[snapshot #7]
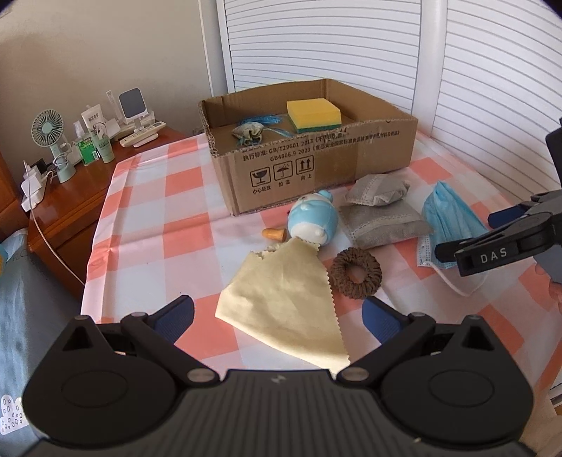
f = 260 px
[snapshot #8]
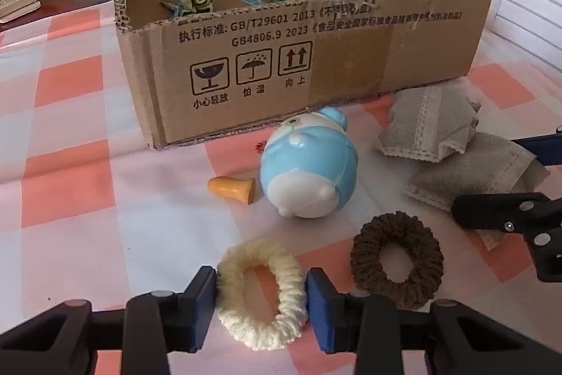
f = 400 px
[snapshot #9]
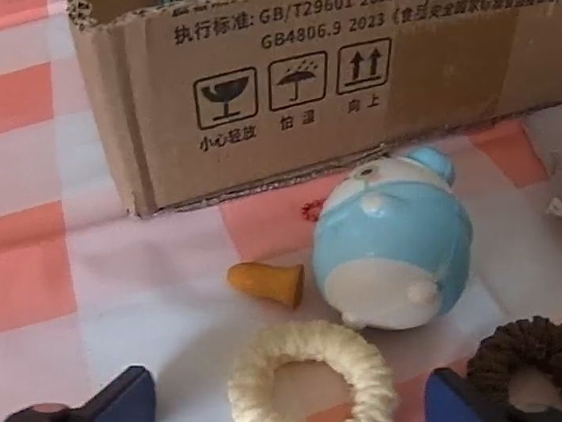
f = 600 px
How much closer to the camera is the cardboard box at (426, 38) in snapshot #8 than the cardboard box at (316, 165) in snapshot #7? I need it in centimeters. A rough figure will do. 4 cm
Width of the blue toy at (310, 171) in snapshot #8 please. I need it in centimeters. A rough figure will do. 4 cm
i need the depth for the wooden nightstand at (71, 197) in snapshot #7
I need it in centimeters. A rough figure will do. 46 cm
